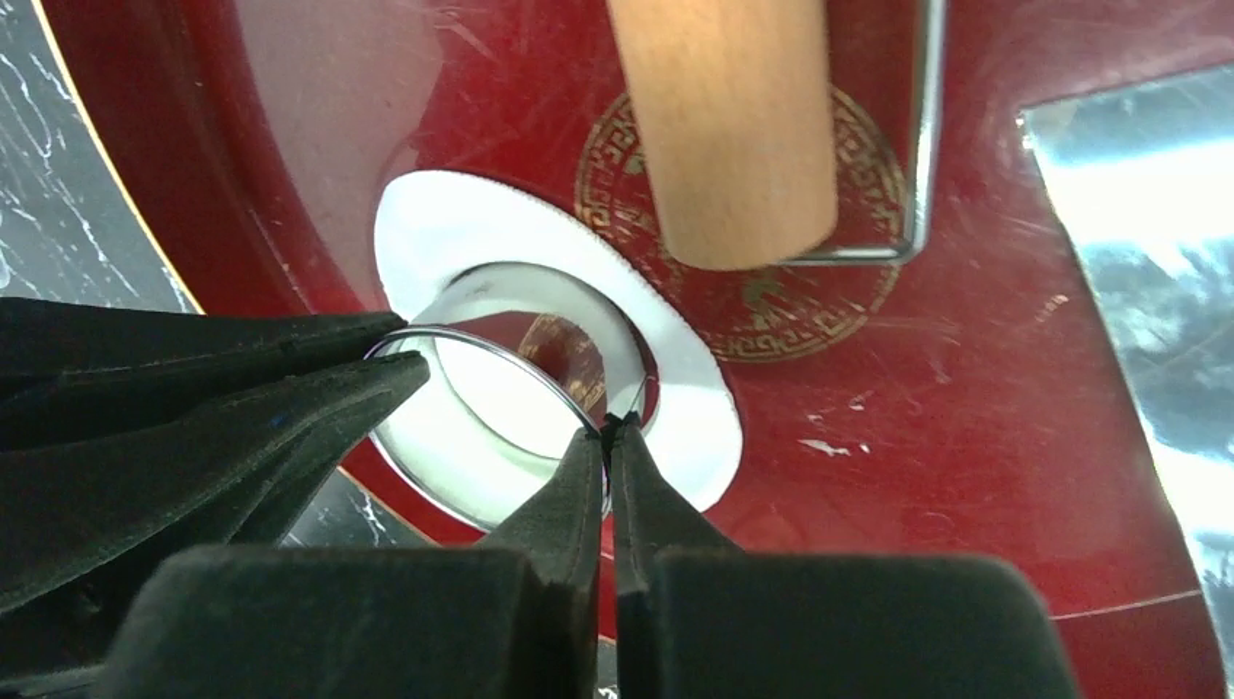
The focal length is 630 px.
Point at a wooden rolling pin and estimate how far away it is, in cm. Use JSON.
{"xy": [722, 57], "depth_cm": 8.5}
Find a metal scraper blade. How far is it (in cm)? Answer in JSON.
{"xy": [1132, 144], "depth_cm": 9.7}
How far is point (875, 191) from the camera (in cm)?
11.7
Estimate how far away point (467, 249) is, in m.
0.16
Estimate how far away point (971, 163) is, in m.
0.11
